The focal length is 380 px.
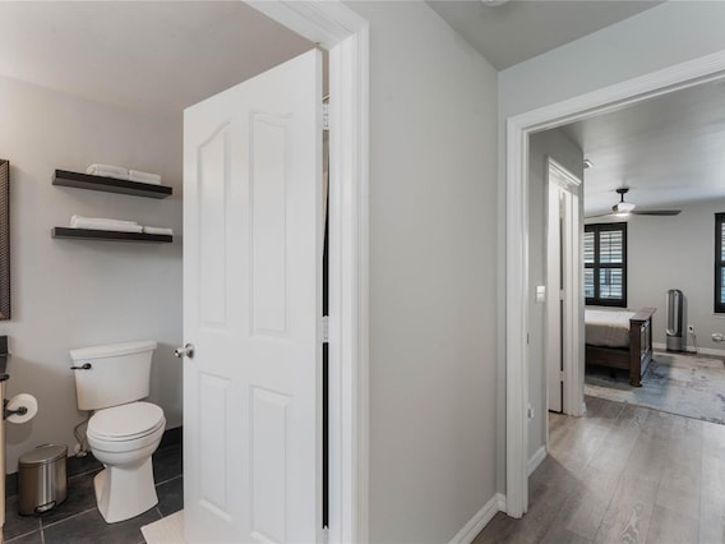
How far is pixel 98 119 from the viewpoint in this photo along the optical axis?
2.58 m

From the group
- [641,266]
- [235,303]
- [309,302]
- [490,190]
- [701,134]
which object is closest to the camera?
[309,302]

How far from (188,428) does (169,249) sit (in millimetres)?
1543

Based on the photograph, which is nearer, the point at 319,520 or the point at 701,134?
the point at 319,520

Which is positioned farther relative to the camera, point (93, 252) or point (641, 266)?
point (641, 266)

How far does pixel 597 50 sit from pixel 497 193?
2.57ft

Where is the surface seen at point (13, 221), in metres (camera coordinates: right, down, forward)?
(-2.06, -0.30, 2.27)

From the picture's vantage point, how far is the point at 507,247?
2.13m

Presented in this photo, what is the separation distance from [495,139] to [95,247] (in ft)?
8.61

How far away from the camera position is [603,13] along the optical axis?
5.52 feet

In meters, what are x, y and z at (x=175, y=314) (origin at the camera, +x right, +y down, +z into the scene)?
(-1.42, 0.32, 2.92)

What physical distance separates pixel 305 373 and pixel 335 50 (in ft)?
3.74

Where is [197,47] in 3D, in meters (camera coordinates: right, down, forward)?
(-0.83, -1.12, 1.92)

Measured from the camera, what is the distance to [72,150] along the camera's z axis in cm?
248

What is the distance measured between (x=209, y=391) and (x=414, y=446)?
3.02 ft

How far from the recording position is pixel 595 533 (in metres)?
1.98

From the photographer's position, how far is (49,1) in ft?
5.22

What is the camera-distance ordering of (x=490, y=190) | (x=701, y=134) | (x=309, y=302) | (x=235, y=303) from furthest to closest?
(x=701, y=134) > (x=490, y=190) > (x=235, y=303) > (x=309, y=302)

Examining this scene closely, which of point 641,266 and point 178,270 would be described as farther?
point 641,266

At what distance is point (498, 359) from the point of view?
2164 mm

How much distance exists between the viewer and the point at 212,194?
5.59ft

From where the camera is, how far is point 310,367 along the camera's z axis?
135cm

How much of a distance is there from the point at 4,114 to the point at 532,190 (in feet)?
10.8
